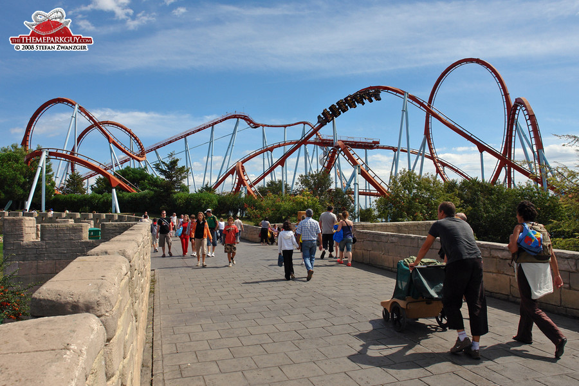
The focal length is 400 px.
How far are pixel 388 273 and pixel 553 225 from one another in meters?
4.61

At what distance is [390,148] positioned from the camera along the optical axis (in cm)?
4297

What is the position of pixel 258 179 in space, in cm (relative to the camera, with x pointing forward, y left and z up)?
(3991, 304, 138)

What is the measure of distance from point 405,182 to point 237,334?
19.5m

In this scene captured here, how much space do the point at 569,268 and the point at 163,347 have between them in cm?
538

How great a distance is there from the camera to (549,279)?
4.35 meters

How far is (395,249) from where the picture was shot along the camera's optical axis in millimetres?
9734

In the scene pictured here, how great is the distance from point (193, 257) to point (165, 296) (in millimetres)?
6712

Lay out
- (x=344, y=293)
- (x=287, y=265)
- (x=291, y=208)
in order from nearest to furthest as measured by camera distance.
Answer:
(x=344, y=293) → (x=287, y=265) → (x=291, y=208)

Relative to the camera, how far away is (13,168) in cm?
4550

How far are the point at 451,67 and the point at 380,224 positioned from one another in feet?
73.4

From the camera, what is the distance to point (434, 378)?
371 cm

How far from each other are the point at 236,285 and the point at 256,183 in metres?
31.8

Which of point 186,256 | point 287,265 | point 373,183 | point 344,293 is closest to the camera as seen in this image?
point 344,293

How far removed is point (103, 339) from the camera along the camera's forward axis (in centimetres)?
177

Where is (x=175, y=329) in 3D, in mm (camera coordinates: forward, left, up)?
(5383, 1524, -1826)

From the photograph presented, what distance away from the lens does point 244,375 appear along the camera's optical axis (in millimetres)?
3824

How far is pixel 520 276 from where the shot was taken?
176 inches

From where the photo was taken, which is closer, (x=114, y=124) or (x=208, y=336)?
(x=208, y=336)

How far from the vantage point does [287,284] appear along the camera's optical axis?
8.34 m

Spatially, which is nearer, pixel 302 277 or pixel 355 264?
pixel 302 277

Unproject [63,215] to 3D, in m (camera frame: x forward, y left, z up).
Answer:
(23.11, 13.03, -1.32)

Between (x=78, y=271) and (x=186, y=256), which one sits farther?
(x=186, y=256)
